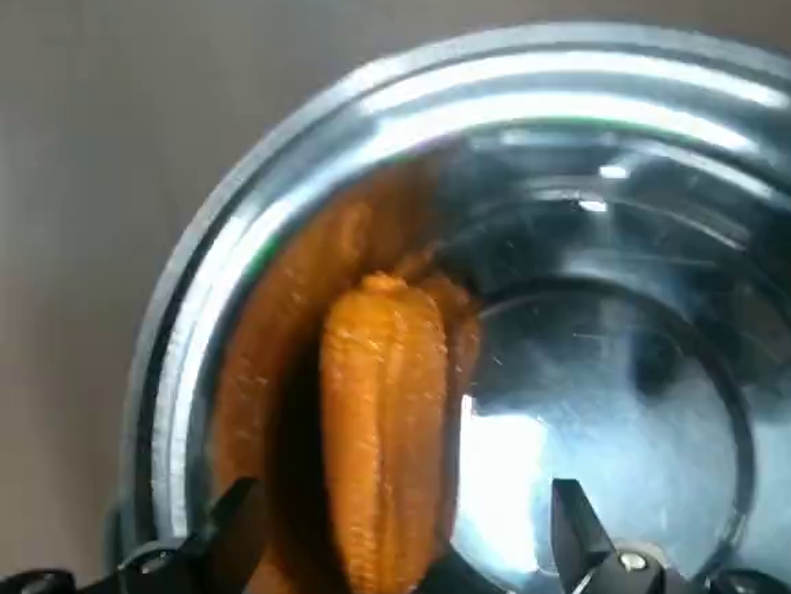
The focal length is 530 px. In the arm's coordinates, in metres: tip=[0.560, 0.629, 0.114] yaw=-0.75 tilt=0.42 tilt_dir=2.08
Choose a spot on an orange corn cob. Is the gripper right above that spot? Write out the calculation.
Orange corn cob: pixel (383, 423)
Spot straight below the gripper: (494, 428)
Error right in the image ≈ -0.024 m
Error up in the image ≈ 0.011 m
Image right, in the arm's axes = (cos(yaw), sin(yaw)) = (cos(-0.75), sin(-0.75)) = (0.732, -0.682)
Image up, in the arm's axes = (-sin(yaw), cos(yaw)) = (0.682, 0.732)
Move = error right × image right + error up × image up = -0.024 × (0.732, -0.682) + 0.011 × (0.682, 0.732) = (-0.010, 0.024) m
New position = tip + move = (0.560, 0.629) + (-0.010, 0.024) = (0.550, 0.653) m
Length of the move = √((-0.010)² + 0.024²) = 0.026 m
Lined up (within 0.02 m)? 0.026 ≥ 0.02, so no
